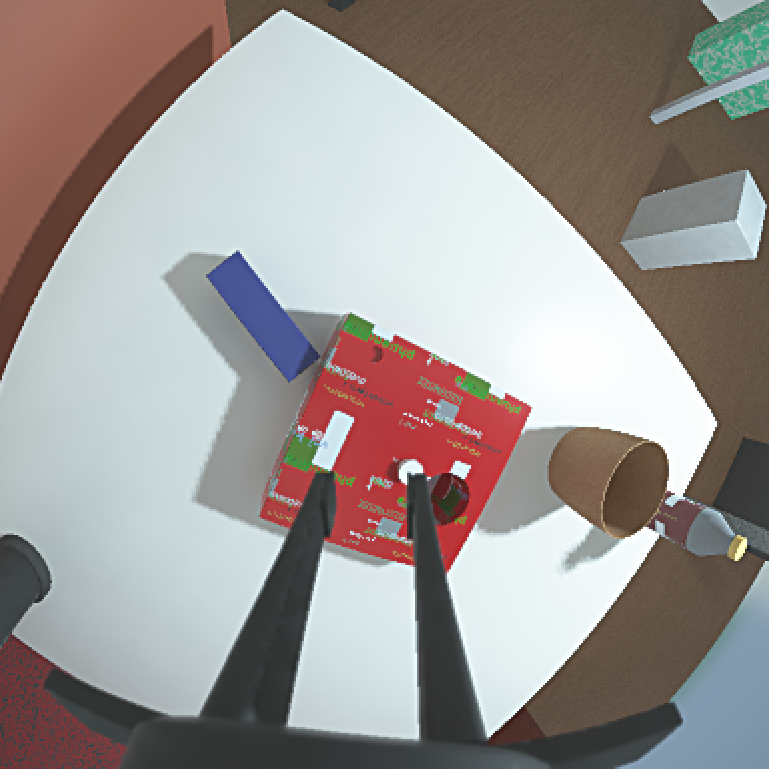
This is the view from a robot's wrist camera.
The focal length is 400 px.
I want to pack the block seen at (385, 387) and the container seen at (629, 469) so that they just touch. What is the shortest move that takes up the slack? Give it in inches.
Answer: ~3.4 inches
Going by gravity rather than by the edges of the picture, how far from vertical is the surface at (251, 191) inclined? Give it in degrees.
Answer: ~90°
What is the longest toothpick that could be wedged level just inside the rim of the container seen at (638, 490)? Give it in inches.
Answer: ~4.3 inches
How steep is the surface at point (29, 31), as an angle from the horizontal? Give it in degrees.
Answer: ~90°
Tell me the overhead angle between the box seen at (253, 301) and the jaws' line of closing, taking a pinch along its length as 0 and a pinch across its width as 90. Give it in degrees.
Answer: ~52°
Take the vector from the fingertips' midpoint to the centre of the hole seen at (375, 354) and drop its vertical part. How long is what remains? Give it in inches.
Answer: ~2.2 inches
